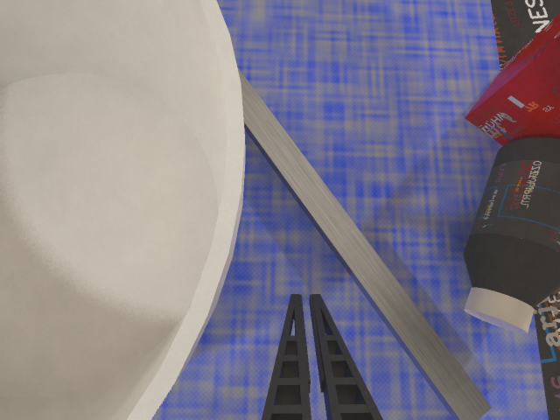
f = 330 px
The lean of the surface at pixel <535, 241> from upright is 72°.
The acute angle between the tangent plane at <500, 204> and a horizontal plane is 65°.
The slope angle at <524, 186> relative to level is 43°.
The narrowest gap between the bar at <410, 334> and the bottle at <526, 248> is 0.8 inches.
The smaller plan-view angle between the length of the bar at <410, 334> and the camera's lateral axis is 55°.
